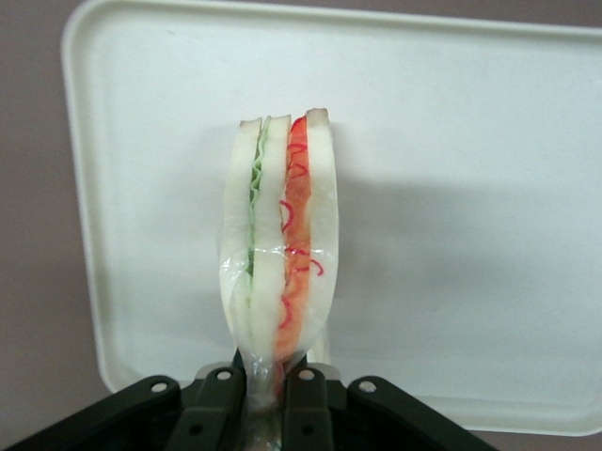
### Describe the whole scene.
A black gripper at the bottom of the view is holding the clear wrapping of a sandwich-like item with white, green and orange-red layers. Behind it is a white tray with rounded corners and a raised rim. The tray rests on a plain grayish-brown surface, and a soft shadow falls across it.

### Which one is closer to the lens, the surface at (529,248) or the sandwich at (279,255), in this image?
the sandwich at (279,255)

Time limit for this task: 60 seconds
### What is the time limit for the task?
60 seconds

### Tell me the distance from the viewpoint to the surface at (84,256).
24.5 cm

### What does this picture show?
A black gripper holds a plastic-wrapped sandwich, or a model of one, above a white tray.

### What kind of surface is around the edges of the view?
It is a plain, grayish-brown surface.

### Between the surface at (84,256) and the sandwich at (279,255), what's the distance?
17.1 cm

